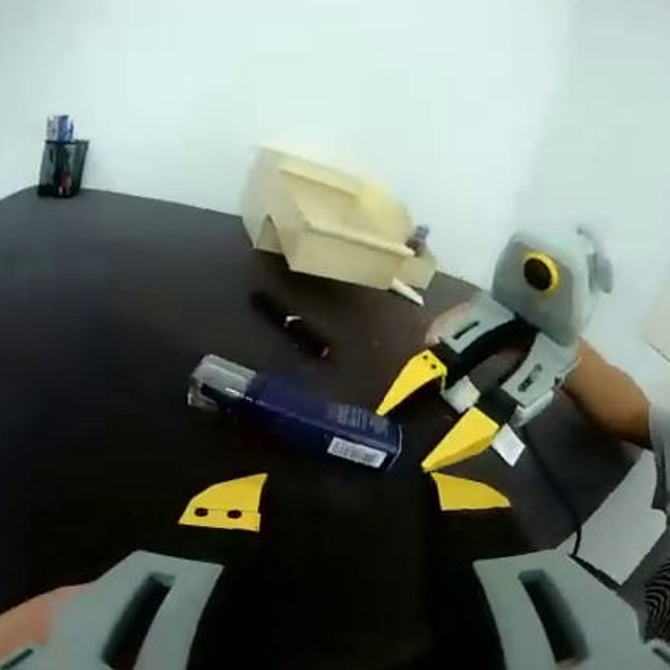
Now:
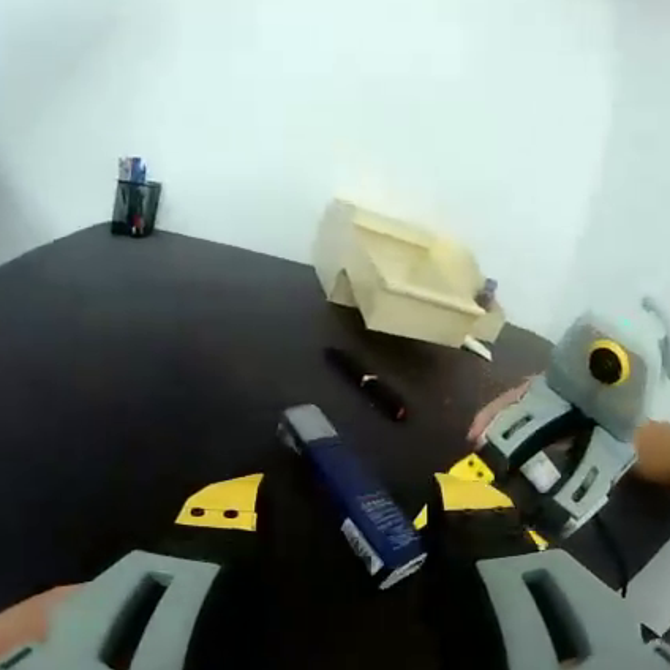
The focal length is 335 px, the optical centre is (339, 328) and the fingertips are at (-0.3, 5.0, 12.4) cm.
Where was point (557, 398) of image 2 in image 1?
[500, 308]
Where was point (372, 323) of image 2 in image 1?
[296, 264]
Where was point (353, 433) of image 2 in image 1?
[279, 374]
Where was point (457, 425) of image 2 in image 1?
[390, 367]
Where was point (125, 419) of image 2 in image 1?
[53, 377]
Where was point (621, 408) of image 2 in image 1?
[556, 312]
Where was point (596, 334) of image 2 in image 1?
[527, 248]
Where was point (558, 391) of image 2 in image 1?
[500, 300]
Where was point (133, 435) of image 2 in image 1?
[61, 392]
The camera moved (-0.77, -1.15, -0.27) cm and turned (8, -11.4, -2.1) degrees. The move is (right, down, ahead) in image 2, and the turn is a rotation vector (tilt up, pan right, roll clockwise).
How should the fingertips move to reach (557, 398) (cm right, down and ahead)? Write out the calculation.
In image 1: (500, 308)
Lens distortion: too large to triangulate
Depth ≈ 17.6 cm
Right of the camera ≈ 13.8 cm
Down from the camera ≈ 4.5 cm
From the fingertips = (right, down, depth) - fingertips = (13.8, 4.5, 17.6) - (-0.3, 5.0, 12.4) = (14.1, -0.5, 5.2) cm
Between the fingers? no
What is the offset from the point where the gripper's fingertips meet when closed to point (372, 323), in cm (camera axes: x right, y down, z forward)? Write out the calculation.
In image 1: (296, 264)
Lens distortion: too large to triangulate
Depth ≈ 34.7 cm
Right of the camera = (x - centre x) × depth / focal length = (372 - 339) × 34.7 / 335 = 3.4 cm
Down from the camera = (y - centre y) × depth / focal length = (323 - 328) × 34.7 / 335 = -0.5 cm
From the fingertips = (right, down, depth) - fingertips = (3.4, -0.5, 34.7) - (-0.3, 5.0, 12.4) = (3.7, -5.5, 22.3) cm
Between the fingers? no
